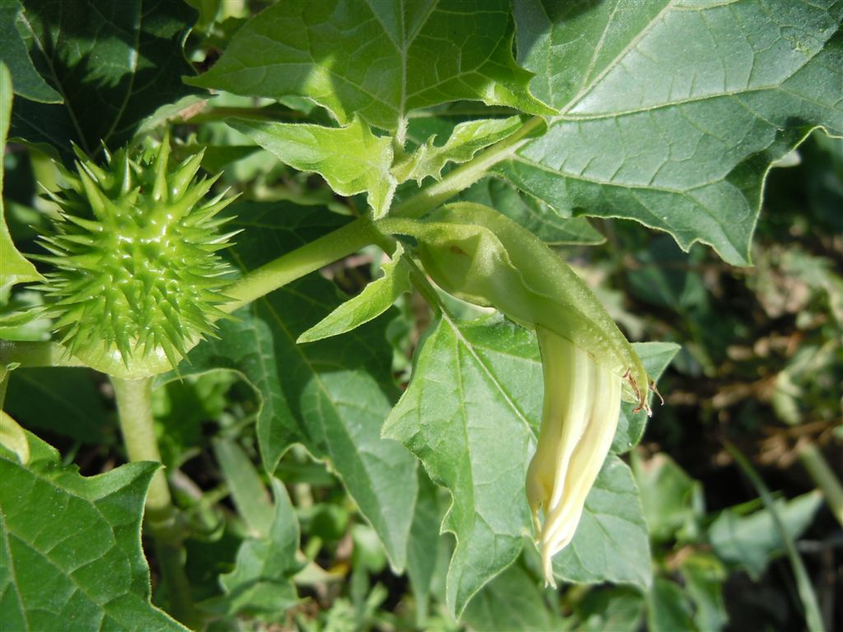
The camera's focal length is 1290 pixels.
**Question:** how about the thick green stem at (301, 262), is it farther than 0.4 m from the camera
**Answer:** no

**Question:** how about the green plant stalk at (365, 225), is it farther than 0.11 m from the camera
**Answer:** yes

**Question:** how about the large green leaf at (316, 375), is it farther than 0.19 m from the camera
**Answer:** yes

**Question:** how about the pale yellow flower bud at (570, 439), is it farther than 0.5 m from the camera
**Answer:** no

**Question:** how about the spiny seed pod, is it farther than 0.1 m from the camera
**Answer:** yes

**Question:** how about the flower bud at (565, 350), is it farther than 0.13 m from the camera
**Answer:** yes

